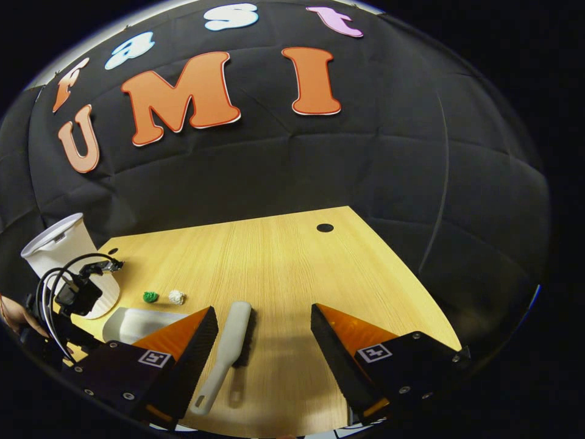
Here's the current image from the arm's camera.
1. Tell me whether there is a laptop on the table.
No, there isn't.
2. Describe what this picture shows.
A fisheye view shows a gripper with black and orange fingers over a light wooden table holding a grey-handled brush, a white bin and two small crumpled balls, with large colourful letters on a black cloth backdrop.
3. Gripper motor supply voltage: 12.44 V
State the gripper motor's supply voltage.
The gripper motor's supply voltage is 12.44 V.
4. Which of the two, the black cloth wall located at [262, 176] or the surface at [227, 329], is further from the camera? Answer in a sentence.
Of the black cloth wall located at [262, 176] and the surface at [227, 329], the more remote from the camera is the black cloth wall located at [262, 176].
